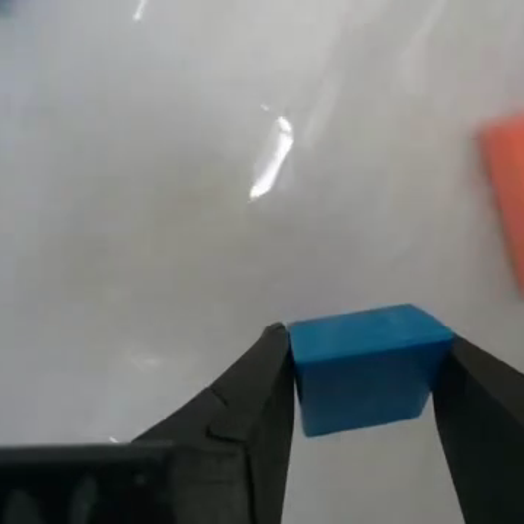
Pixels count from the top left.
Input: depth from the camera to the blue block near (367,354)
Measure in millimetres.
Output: Roughly 88 millimetres.
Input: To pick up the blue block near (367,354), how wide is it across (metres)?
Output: Roughly 0.029 metres.
